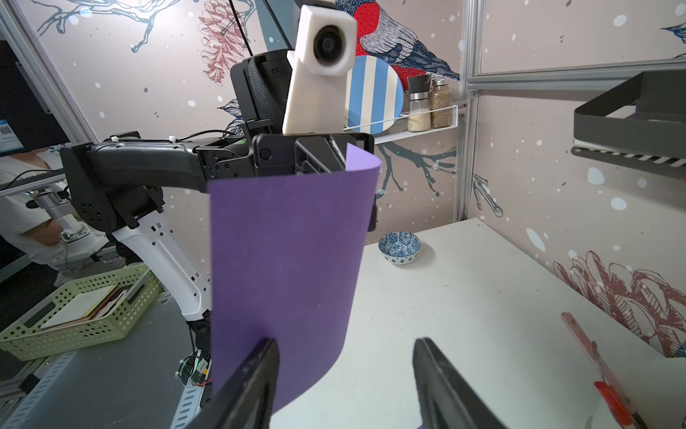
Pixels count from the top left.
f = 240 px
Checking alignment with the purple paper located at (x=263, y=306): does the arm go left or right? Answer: left
